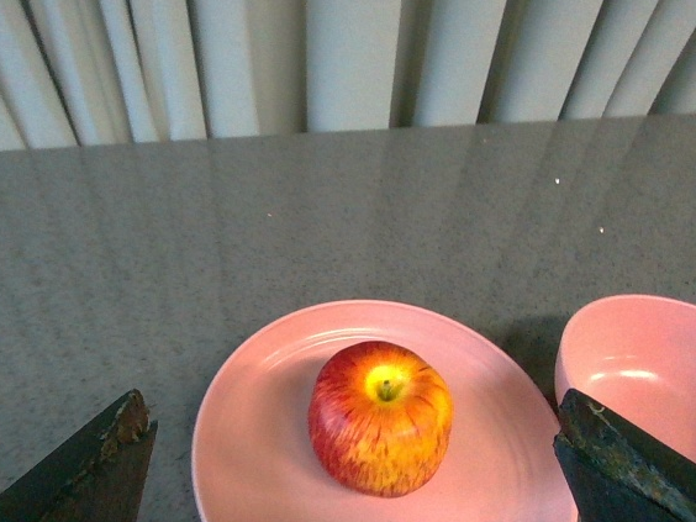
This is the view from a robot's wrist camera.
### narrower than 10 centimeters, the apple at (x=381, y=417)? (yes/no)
yes

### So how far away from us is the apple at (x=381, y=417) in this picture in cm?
The camera is 22.0 centimeters from the apple at (x=381, y=417).

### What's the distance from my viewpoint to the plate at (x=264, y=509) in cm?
24.9 centimeters.

